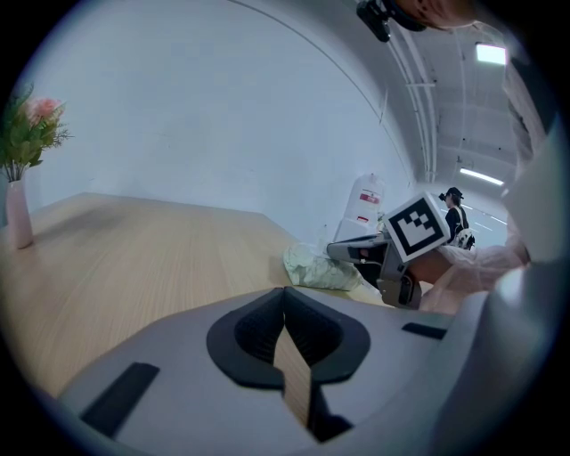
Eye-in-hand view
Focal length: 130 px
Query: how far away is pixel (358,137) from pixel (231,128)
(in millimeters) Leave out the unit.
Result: 1175
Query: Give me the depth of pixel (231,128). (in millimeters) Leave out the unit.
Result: 564
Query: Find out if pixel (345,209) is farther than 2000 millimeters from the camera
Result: no
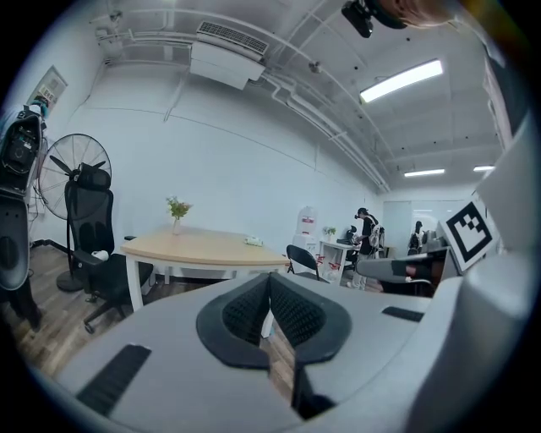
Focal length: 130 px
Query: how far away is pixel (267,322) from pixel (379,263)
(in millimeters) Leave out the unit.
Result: 1025
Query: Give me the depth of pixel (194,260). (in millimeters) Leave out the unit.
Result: 576
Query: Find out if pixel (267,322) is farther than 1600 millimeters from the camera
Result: no
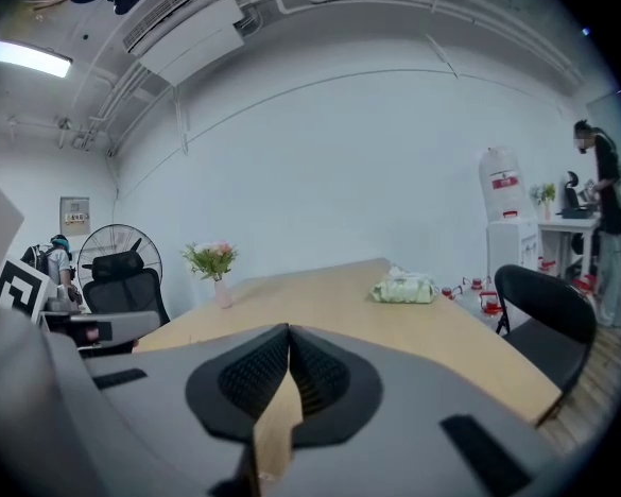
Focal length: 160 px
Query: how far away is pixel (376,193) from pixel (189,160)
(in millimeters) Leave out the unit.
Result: 1623
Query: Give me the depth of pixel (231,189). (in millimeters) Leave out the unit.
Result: 1114
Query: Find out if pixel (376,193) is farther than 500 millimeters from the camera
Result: yes
